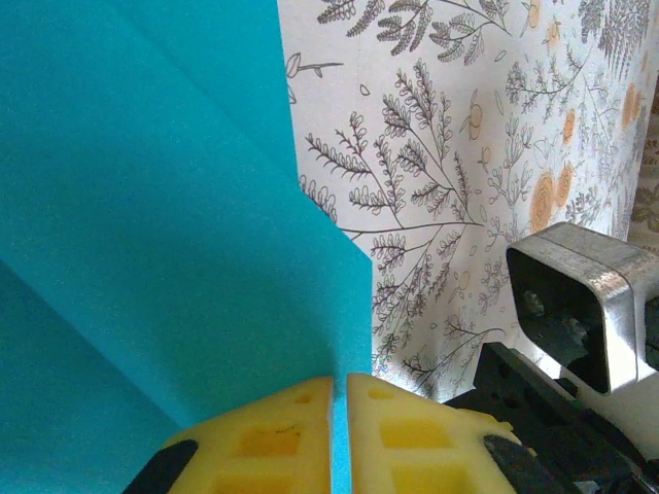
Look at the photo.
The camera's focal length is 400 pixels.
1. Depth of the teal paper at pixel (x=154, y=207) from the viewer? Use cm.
7 cm from the camera.
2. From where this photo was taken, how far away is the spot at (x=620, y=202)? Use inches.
17 in, roughly.
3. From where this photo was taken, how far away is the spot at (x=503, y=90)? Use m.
The depth is 0.17 m.
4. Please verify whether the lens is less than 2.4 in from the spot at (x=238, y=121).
No.
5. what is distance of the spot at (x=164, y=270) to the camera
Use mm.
The depth is 73 mm.
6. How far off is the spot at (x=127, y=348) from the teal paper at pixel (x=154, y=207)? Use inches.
It comes to 1 in.
